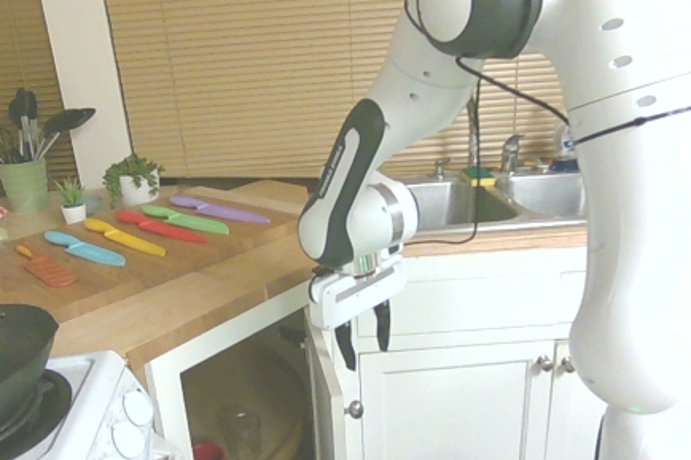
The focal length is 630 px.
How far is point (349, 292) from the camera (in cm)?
101.6
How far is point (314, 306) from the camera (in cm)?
99.3
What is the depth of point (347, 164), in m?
0.78
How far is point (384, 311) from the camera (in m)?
1.08
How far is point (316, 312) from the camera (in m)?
0.99
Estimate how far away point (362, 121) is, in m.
0.75
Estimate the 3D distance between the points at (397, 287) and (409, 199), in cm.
22.9
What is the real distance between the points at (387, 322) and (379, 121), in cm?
45.1
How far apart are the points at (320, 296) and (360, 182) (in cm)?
24.9
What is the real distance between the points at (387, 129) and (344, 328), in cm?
39.3
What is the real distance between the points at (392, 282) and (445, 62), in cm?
46.9
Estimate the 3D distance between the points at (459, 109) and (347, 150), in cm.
14.0
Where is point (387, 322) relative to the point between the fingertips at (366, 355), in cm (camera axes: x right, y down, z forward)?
3.6, -5.8, 0.2
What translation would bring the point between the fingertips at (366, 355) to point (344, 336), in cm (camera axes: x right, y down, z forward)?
-4.3, -4.0, -6.0
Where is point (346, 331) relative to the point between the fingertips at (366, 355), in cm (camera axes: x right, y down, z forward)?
-4.0, -4.7, -6.0
